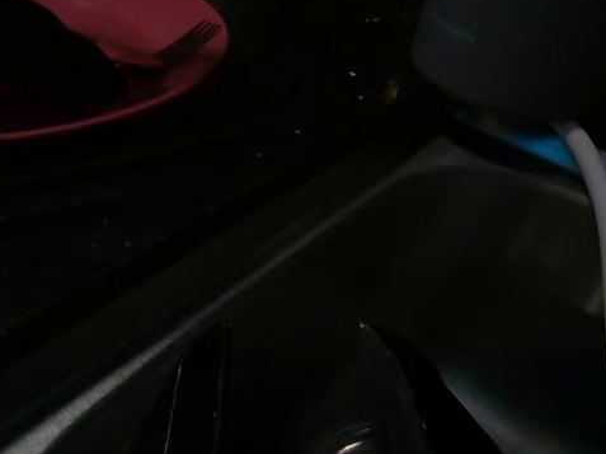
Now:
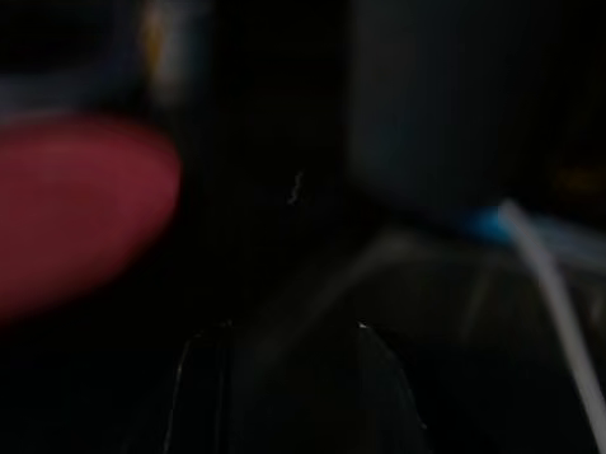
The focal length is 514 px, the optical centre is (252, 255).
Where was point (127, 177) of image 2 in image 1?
[171, 19]
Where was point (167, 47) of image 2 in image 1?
out of view
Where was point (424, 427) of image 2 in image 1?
on the gripper
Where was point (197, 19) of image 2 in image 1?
out of view
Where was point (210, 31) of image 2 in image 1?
out of view
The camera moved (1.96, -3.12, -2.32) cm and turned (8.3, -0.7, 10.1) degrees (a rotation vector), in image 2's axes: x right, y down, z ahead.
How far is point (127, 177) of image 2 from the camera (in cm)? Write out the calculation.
In image 1: (171, 19)
Lens distortion: small
Without the rotation = (171, 19) rotated by (-8.3, 0.7, -10.1) degrees = (150, 120)
Parallax in y = 120 - 177 = -57 px
Pixels from centre = 120 - 255 = -135 px
Depth = (focal length * move down - pixels from centre * move ahead) / parallax = (514 * (-3.12) - (-135) * (-2.32)) / (-57) = (-1603.68 - 313.2) / (-57) = -1916.88 / (-57) = 33.6 cm
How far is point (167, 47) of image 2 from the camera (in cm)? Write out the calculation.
In image 1: out of view, so can't triangulate
Depth: about 47.0 cm
